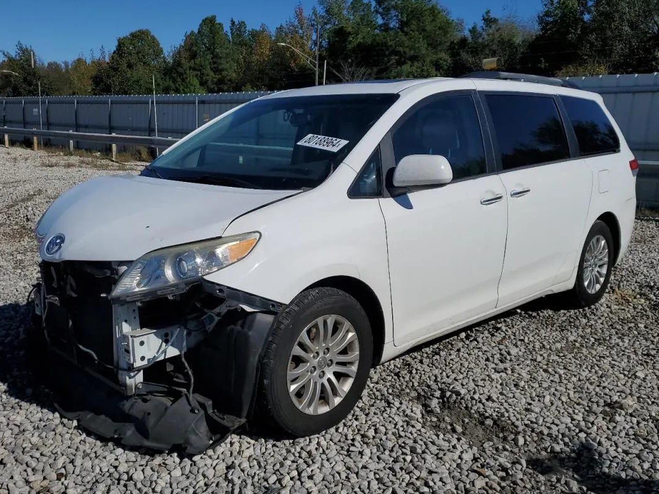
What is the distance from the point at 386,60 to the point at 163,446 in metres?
53.6

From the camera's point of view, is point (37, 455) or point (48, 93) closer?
point (37, 455)

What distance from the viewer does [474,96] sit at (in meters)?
4.54

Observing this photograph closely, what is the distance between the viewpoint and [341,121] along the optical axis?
407 centimetres

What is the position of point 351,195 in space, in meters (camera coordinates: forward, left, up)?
(3.62, -0.12, 0.29)

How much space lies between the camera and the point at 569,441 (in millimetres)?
3537

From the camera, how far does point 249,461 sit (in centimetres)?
326

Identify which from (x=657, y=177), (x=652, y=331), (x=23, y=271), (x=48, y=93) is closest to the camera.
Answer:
(x=652, y=331)

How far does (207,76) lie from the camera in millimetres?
71226

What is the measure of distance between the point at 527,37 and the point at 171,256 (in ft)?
174

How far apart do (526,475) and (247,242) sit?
1.82m

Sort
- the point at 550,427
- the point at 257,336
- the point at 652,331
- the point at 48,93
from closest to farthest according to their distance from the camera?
the point at 257,336
the point at 550,427
the point at 652,331
the point at 48,93

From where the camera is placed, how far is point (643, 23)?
38906 mm

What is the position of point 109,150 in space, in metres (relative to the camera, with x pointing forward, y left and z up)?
(23.84, 8.12, 3.56)

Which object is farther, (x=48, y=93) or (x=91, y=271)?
(x=48, y=93)

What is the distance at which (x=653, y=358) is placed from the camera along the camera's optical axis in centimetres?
475

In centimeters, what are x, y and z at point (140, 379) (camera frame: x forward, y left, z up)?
(315, 93, -65)

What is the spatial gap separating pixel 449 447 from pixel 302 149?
6.37 ft

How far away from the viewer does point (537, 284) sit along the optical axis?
495cm

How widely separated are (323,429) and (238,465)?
1.71 ft

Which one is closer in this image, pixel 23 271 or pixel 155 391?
pixel 155 391

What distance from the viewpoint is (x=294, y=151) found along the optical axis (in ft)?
13.1

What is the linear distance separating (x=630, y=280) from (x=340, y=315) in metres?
4.59
